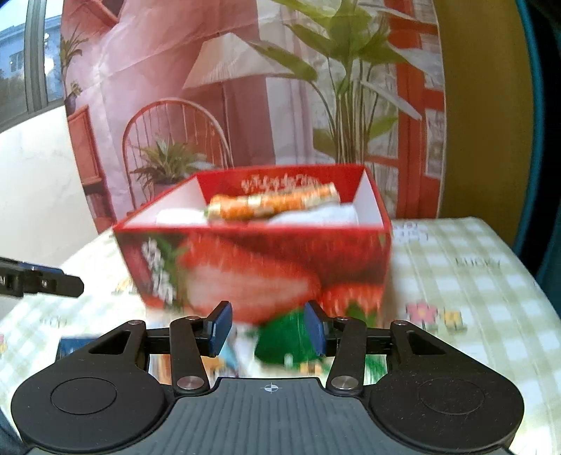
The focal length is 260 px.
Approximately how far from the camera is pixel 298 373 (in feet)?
0.778

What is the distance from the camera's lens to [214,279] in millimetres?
276

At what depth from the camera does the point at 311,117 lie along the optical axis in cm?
53.2

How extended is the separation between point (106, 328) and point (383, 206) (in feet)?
1.292

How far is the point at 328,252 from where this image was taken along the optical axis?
225 mm

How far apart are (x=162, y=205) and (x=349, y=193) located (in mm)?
303

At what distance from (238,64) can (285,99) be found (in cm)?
14.6

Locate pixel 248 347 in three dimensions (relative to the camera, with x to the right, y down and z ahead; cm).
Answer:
(-2.4, 11.5, 27.6)

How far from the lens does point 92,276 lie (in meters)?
0.439

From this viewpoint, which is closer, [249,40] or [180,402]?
[180,402]

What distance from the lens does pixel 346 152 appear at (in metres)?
0.542

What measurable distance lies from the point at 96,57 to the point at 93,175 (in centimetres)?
47.4

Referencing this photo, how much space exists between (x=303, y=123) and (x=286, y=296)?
0.435 m

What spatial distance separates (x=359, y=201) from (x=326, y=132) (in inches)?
9.61

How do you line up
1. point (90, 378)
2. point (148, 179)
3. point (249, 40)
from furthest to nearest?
point (148, 179), point (249, 40), point (90, 378)

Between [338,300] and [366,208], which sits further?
[366,208]

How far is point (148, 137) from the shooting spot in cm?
69.4

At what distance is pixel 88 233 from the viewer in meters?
1.076

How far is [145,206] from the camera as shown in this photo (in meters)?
0.351

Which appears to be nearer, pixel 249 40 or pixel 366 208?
pixel 366 208

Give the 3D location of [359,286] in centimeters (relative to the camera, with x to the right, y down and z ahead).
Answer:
(8.4, 3.9, 23.6)

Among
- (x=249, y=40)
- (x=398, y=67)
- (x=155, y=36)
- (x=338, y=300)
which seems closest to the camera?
(x=338, y=300)

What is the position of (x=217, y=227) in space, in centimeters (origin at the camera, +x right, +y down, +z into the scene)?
(-4.9, -1.6, 24.3)
